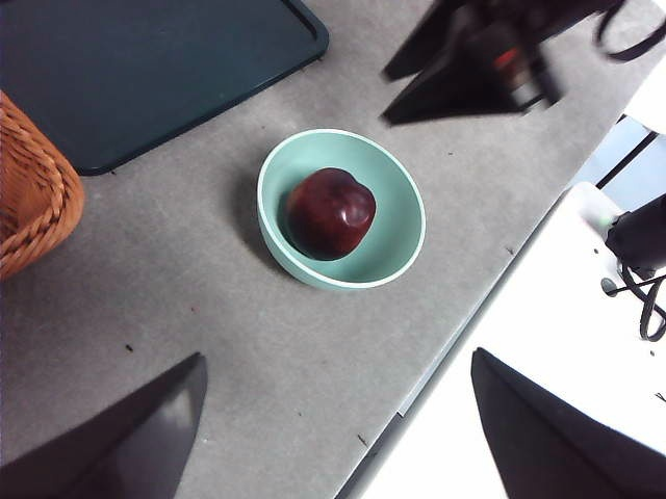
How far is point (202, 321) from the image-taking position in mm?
306

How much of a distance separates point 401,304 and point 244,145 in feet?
0.57

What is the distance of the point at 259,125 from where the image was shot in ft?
1.26

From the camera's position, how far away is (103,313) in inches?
11.29

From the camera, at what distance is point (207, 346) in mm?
301

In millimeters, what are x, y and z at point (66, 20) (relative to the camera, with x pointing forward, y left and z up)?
(352, 205, 172)

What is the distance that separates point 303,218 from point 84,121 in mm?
166

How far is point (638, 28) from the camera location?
693 millimetres

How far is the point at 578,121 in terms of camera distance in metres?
0.55

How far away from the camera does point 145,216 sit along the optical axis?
0.32 metres

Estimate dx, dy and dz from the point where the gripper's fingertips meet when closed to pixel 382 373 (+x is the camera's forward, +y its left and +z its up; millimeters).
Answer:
(214, -29, -59)

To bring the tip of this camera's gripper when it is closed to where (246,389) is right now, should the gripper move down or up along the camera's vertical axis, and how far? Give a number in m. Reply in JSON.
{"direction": "down", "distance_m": 0.059}

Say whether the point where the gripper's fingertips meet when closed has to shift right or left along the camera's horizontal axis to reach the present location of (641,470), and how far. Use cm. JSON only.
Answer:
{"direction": "right", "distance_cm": 4.3}

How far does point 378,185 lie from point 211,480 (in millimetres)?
228

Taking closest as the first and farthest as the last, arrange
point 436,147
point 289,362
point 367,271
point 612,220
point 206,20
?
point 289,362, point 367,271, point 206,20, point 436,147, point 612,220

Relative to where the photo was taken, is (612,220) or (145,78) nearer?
(145,78)

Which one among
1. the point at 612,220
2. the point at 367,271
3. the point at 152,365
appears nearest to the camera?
the point at 152,365

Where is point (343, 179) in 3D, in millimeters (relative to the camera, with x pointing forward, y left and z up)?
(320, -2, 48)

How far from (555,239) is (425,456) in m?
0.25

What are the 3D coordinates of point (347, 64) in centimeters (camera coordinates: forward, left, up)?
(44.7, -0.6, 17.5)

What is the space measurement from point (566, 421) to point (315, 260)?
0.882 ft

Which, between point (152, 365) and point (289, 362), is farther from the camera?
point (289, 362)

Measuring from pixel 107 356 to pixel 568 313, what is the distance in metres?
0.37

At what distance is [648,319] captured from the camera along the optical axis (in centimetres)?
44.8

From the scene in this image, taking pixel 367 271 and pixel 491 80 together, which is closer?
pixel 491 80

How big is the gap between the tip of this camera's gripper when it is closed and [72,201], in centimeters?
19.3

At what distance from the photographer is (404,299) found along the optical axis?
14.50 inches
